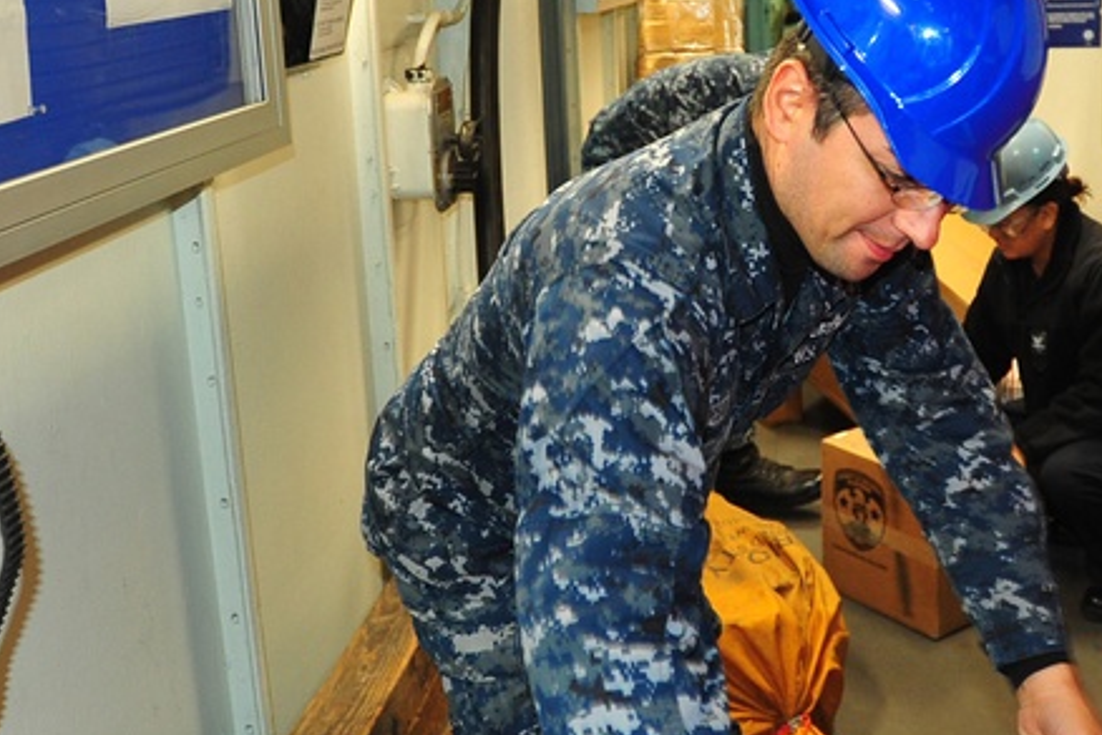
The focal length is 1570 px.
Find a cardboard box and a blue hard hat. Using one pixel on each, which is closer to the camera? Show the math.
Cardboard box: at (879, 542), depth ≈ 264.4 cm
Blue hard hat: at (929, 33), depth ≈ 107.8 cm
Comparison: 107.8 < 264.4
Closer: blue hard hat
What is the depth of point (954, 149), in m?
1.090
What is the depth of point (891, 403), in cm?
141.3
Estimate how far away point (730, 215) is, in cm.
116.3
